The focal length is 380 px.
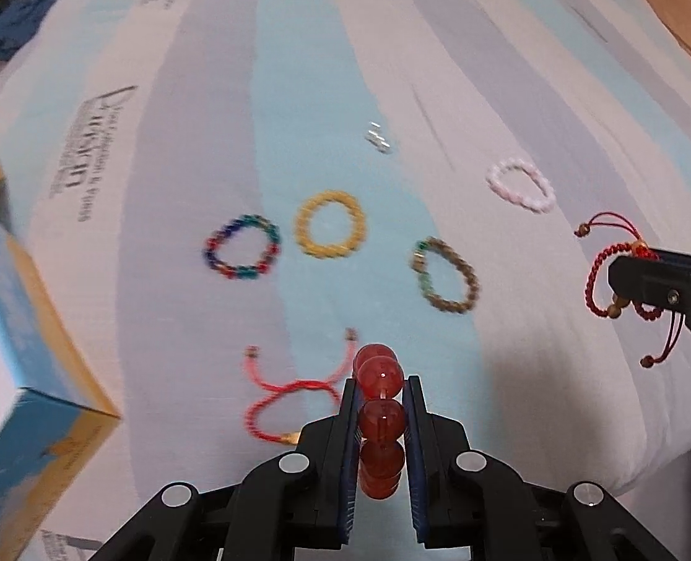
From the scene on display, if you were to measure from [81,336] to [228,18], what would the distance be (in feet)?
1.89

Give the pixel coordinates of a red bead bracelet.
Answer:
(380, 415)

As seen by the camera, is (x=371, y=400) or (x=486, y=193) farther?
(x=486, y=193)

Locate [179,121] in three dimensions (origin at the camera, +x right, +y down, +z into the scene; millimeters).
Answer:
(-202, -192, 402)

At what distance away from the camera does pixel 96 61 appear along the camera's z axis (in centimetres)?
49.6

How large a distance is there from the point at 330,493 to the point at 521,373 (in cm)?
25.8

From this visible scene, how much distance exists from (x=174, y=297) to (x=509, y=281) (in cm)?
28.7

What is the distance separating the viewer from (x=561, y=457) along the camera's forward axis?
0.25 m

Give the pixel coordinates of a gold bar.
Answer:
(291, 438)

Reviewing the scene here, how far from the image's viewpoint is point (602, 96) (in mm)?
482

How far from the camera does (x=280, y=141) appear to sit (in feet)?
1.25

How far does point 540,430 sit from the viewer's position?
0.852ft

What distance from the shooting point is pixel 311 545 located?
6.1 centimetres

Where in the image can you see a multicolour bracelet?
(243, 254)

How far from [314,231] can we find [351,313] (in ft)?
0.27

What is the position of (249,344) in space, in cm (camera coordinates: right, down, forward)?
(-7.3, 4.8, 28.2)

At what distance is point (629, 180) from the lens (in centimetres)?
38.8

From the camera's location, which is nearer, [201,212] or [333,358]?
[333,358]

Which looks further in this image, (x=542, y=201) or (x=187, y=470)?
(x=542, y=201)

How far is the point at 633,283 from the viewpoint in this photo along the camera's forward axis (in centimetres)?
12.4

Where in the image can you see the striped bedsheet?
(539,50)
